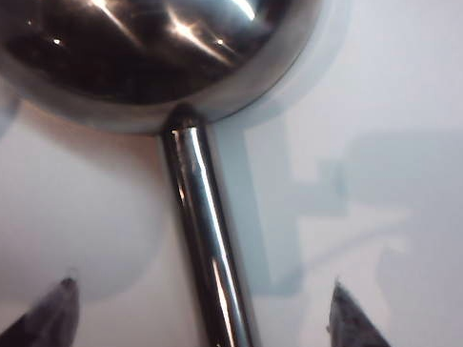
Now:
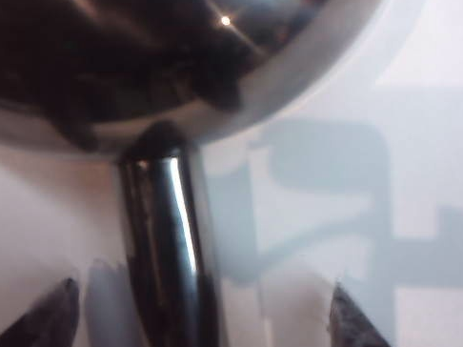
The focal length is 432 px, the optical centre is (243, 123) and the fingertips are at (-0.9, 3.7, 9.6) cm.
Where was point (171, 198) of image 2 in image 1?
[197, 157]
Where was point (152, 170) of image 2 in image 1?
[182, 137]
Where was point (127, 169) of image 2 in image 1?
[166, 137]
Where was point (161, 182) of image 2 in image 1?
[190, 146]
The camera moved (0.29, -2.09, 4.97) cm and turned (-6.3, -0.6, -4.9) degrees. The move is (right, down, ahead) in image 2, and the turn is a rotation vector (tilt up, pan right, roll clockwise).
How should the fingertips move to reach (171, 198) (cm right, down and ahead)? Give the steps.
In image 1: (197, 157)
Lens distortion: small
With the camera's turn undone = (197, 157) rotated by (6.3, 0.6, 4.9) degrees = (201, 106)
Disparity in y = 106 − 198 = -92 px
Pixels from centre = 106 − 123 = -17 px
Depth = (focal length × move down − pixels from centre × move ahead) ÷ disparity = (432 × (-2.09) − (-17) × 4.97) ÷ (-92) = (-902.88 − (-84.49)) ÷ (-92) = -818.39 ÷ (-92) = 8.9 cm
Right of the camera = (x − centre x) × depth ÷ focal length = (171 − 243) × 8.9 ÷ 432 = -1.5 cm
Down from the camera = (y − centre y) × depth ÷ focal length = (198 − 123) × 8.9 ÷ 432 = 1.5 cm
Offset = (right, down, depth) − fingertips = (-1.5, 1.5, 8.9) − (-0.9, 3.7, 9.6) = (-0.6, -2.2, -0.7) cm
Between the fingers? no
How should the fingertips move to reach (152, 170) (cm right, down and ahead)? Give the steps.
In image 1: (182, 137)
Lens distortion: small
With the camera's turn undone = (182, 137) rotated by (6.3, 0.6, 4.9) degrees = (187, 84)
Disparity in y = 84 − 170 = -86 px
Pixels from centre = 84 − 123 = -39 px
Depth = (focal length × move down − pixels from centre × move ahead) ÷ disparity = (432 × (-2.09) − (-39) × 4.97) ÷ (-86) = (-902.88 − (-193.83)) ÷ (-86) = -709.05 ÷ (-86) = 8.2 cm
Right of the camera = (x − centre x) × depth ÷ focal length = (152 − 243) × 8.2 ÷ 432 = -1.7 cm
Down from the camera = (y − centre y) × depth ÷ focal length = (170 − 123) × 8.2 ÷ 432 = 0.9 cm
Offset = (right, down, depth) − fingertips = (-1.7, 0.9, 8.2) − (-0.9, 3.7, 9.6) = (-0.8, -2.8, -1.4) cm
Between the fingers? no
